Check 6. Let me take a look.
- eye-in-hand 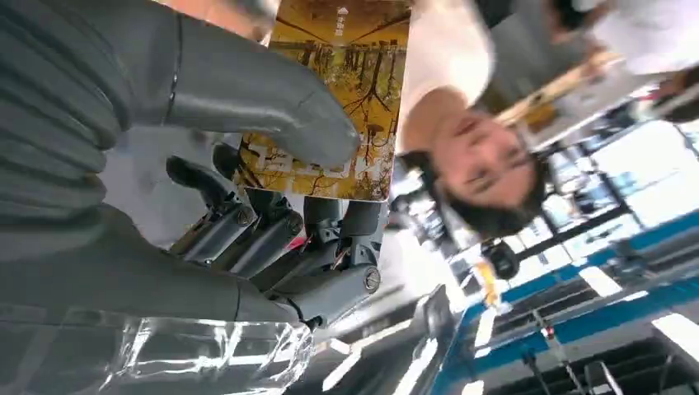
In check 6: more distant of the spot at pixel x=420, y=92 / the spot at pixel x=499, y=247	The spot at pixel x=499, y=247.
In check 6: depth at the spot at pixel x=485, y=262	1.75 m.
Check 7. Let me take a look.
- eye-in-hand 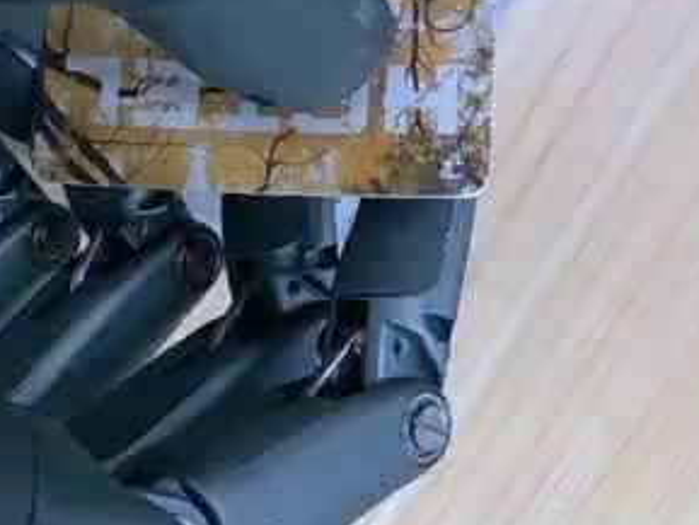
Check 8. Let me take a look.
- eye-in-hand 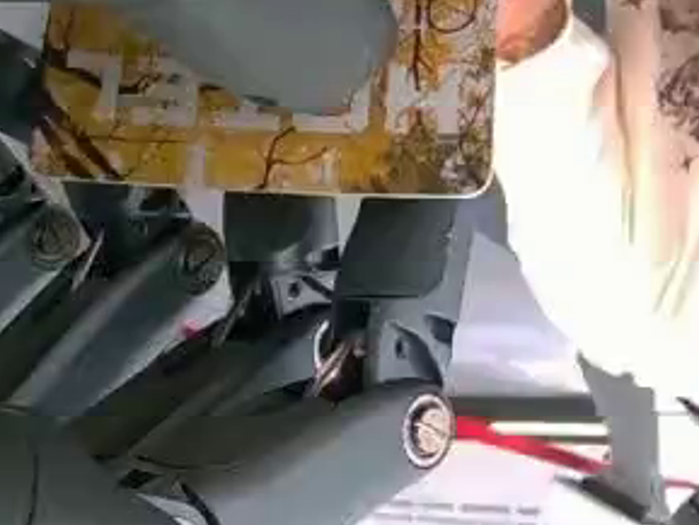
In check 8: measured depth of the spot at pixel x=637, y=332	0.69 m.
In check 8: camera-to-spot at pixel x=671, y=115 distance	0.67 m.
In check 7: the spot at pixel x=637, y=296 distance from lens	0.24 m.
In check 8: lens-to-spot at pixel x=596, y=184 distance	0.66 m.
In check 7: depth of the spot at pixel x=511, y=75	0.20 m.
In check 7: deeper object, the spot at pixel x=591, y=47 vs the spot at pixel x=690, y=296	The spot at pixel x=690, y=296.
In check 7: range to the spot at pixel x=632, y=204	0.23 m.
